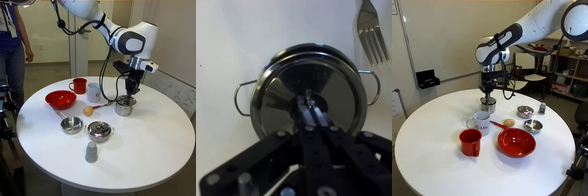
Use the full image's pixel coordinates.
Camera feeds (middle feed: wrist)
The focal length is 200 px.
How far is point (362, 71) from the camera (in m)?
0.236
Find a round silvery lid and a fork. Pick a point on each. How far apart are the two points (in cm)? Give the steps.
Round silvery lid: at (340, 100), depth ≈ 18.2 cm
Fork: at (371, 30), depth ≈ 22.2 cm
Offset across the image ≈ 9.2 cm
Depth offset = 22.2 - 18.2 = 4.0 cm
Total distance = √(offset across the image² + depth offset²) = √(9.2² + 4.0²) = 10.0 cm
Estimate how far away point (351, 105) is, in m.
0.183
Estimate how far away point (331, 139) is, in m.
0.120
